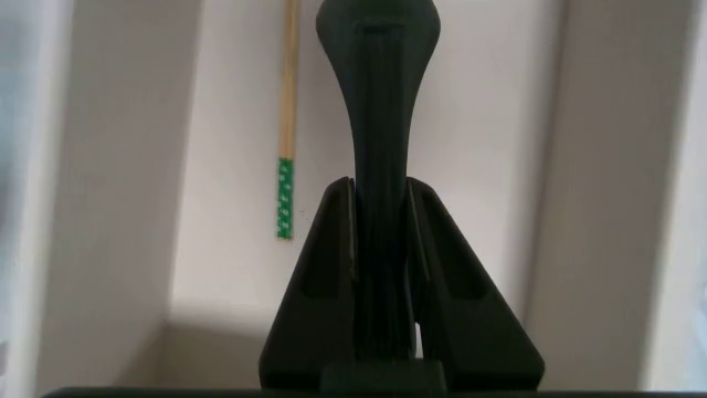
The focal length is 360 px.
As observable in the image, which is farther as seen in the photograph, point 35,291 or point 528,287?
point 528,287

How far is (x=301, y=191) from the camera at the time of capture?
13.16 inches

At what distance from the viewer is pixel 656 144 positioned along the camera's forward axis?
188 millimetres

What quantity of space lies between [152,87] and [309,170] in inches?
5.58

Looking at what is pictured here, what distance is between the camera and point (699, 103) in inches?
6.77

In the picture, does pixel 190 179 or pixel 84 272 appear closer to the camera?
pixel 84 272

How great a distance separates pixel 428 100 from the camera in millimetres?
326

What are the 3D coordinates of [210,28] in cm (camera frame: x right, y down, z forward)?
(-12.7, -15.4, 32.4)

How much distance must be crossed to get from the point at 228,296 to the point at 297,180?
0.410 feet

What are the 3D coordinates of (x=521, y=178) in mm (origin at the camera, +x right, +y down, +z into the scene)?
(154, -18, 324)

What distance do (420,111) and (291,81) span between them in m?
0.121

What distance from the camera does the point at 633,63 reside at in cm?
21.0

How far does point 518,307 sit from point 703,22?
0.227 meters

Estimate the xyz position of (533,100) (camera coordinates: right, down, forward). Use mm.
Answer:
(162, -87, 319)

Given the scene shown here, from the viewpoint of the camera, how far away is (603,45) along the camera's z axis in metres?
0.239

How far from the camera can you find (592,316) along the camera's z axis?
0.738 ft

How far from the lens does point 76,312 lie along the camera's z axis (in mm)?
229

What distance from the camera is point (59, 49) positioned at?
202mm

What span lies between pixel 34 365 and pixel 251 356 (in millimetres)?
161

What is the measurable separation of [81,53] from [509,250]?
0.344 m

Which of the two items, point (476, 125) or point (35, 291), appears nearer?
point (35, 291)
